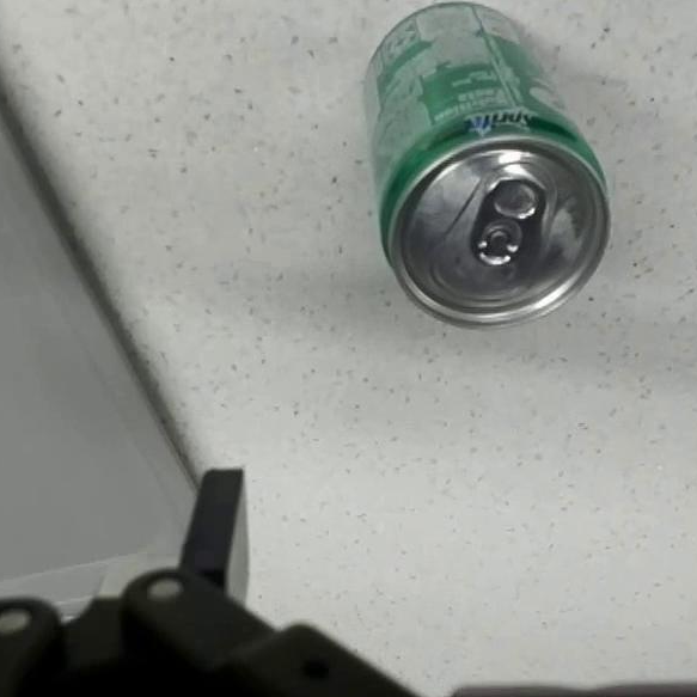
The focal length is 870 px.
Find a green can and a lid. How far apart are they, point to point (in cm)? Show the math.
Green can: at (487, 169), depth ≈ 20.4 cm
Lid: at (497, 232), depth ≈ 21.3 cm
Offset in the image plane ≈ 1.4 cm
Depth offset = 21.3 − 20.4 = 0.9 cm
Straight-line distance = √(offset in the image plane² + depth offset²) = √(1.4² + 0.9²) = 1.7 cm
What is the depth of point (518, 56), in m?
0.238
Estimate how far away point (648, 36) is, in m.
0.285
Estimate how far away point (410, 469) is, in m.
0.408
